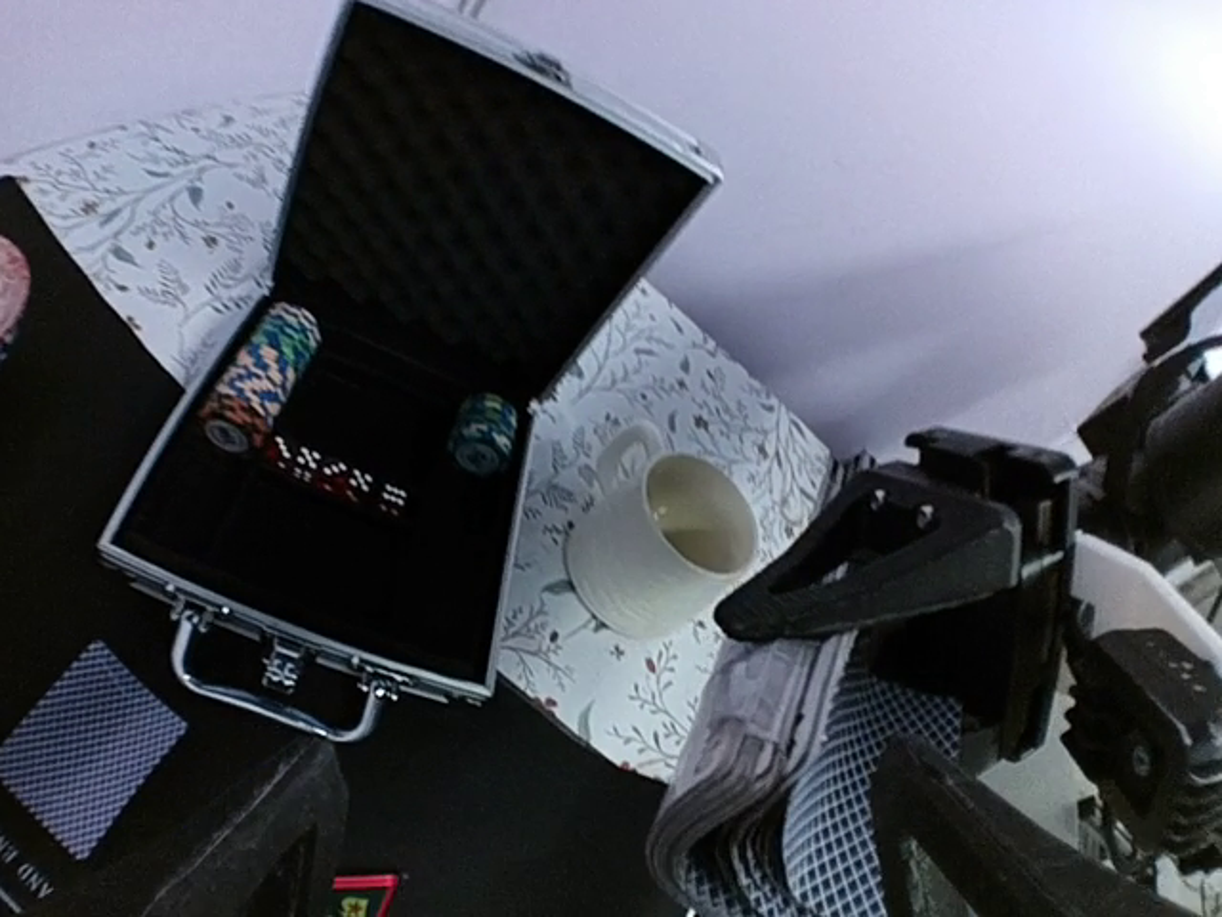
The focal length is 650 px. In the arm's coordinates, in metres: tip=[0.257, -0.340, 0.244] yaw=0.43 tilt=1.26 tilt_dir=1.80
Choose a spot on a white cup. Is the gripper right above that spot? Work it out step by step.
White cup: at (663, 545)
Where the gripper would land: (341, 866)
Error right in the picture ~ 0.125 m
Error up in the picture ~ 0.178 m
Picture right, in the arm's axes = (cos(yaw), sin(yaw)) = (cos(0.43), sin(0.43)) = (0.909, 0.417)
Picture up, in the arm's axes = (-sin(yaw), cos(yaw)) = (-0.417, 0.909)
Move = error right * picture right + error up * picture up = 0.125 * (0.909, 0.417) + 0.178 * (-0.417, 0.909) = (0.039, 0.214) m
Goal = tip + move = (0.257, -0.340) + (0.039, 0.214) = (0.296, -0.126) m
Distance to move = sqrt(0.039**2 + 0.214**2) = 0.218 m
Lined up (within 0.02 m)? 0.218 >= 0.02, so no
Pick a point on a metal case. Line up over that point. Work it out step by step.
Metal case: at (354, 224)
Where the gripper would land: (341, 866)
Error right in the picture ~ -0.096 m
Error up in the picture ~ 0.310 m
Picture right, in the arm's axes = (cos(yaw), sin(yaw)) = (cos(0.43), sin(0.43)) = (0.909, 0.417)
Picture up, in the arm's axes = (-sin(yaw), cos(yaw)) = (-0.417, 0.909)
Move = error right * picture right + error up * picture up = -0.096 * (0.909, 0.417) + 0.310 * (-0.417, 0.909) = (-0.217, 0.242) m
Goal = tip + move = (0.257, -0.340) + (-0.217, 0.242) = (0.040, -0.098) m
Distance to move = sqrt((-0.217)**2 + 0.242**2) = 0.325 m
Lined up to begin with (within 0.02 m)? 0.325 >= 0.02, so no
